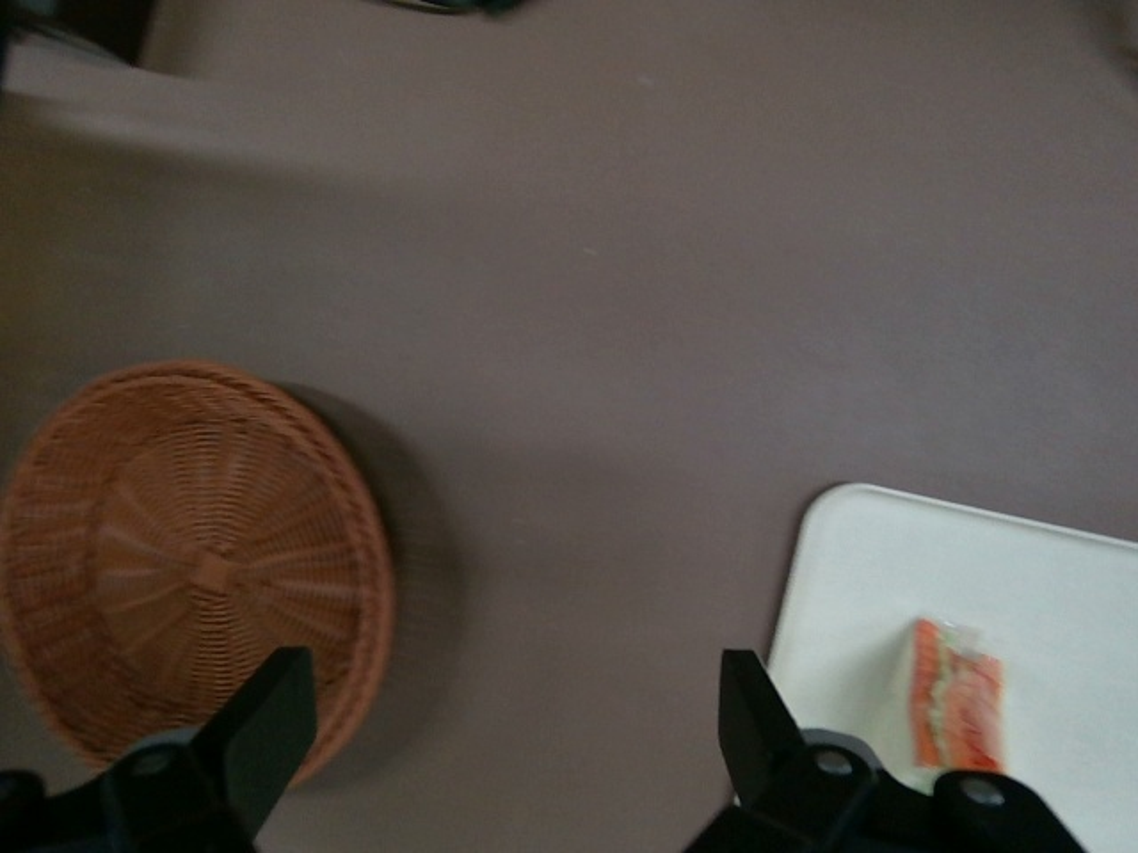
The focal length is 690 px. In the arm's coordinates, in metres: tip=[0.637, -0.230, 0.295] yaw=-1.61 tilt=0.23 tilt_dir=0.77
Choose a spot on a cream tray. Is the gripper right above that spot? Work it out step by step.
Cream tray: at (1030, 585)
Spot straight below the gripper: (628, 511)
Error right in the picture ≈ 0.241 m
Error up in the picture ≈ -0.044 m
Picture right, in the arm's axes = (cos(yaw), sin(yaw)) = (cos(-1.61), sin(-1.61)) = (-0.039, -0.999)
Picture up, in the arm's axes = (-sin(yaw), cos(yaw)) = (0.999, -0.039)
Move = error right * picture right + error up * picture up = 0.241 * (-0.039, -0.999) + (-0.044) * (0.999, -0.039) = (-0.053, -0.239) m
Target = tip + move = (0.637, -0.230) + (-0.053, -0.239) = (0.584, -0.469) m
Distance to move = sqrt((-0.053)^2 + (-0.239)^2) = 0.245 m
Lined up (within 0.02 m)? 0.245 >= 0.02, so no
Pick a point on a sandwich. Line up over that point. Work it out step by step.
Sandwich: at (957, 695)
Spot straight below the gripper: (628, 511)
Error right in the picture ≈ 0.181 m
Error up in the picture ≈ -0.092 m
Picture right, in the arm's axes = (cos(yaw), sin(yaw)) = (cos(-1.61), sin(-1.61)) = (-0.039, -0.999)
Picture up, in the arm's axes = (-sin(yaw), cos(yaw)) = (0.999, -0.039)
Move = error right * picture right + error up * picture up = 0.181 * (-0.039, -0.999) + (-0.092) * (0.999, -0.039) = (-0.099, -0.177) m
Target = tip + move = (0.637, -0.230) + (-0.099, -0.177) = (0.538, -0.407) m
Distance to move = sqrt((-0.099)^2 + (-0.177)^2) = 0.203 m
Lined up before the move (within 0.02 m)? 0.203 >= 0.02, so no
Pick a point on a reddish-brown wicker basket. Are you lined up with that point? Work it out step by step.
Reddish-brown wicker basket: at (187, 567)
Spot straight below the gripper: (628, 511)
Error right in the picture ≈ -0.312 m
Error up in the picture ≈ -0.040 m
Picture right, in the arm's axes = (cos(yaw), sin(yaw)) = (cos(-1.61), sin(-1.61)) = (-0.039, -0.999)
Picture up, in the arm's axes = (-sin(yaw), cos(yaw)) = (0.999, -0.039)
Move = error right * picture right + error up * picture up = -0.312 * (-0.039, -0.999) + (-0.040) * (0.999, -0.039) = (-0.028, 0.313) m
Target = tip + move = (0.637, -0.230) + (-0.028, 0.313) = (0.609, 0.083) m
Distance to move = sqrt((-0.028)^2 + 0.313^2) = 0.314 m
Lined up (within 0.02 m)? 0.314 >= 0.02, so no
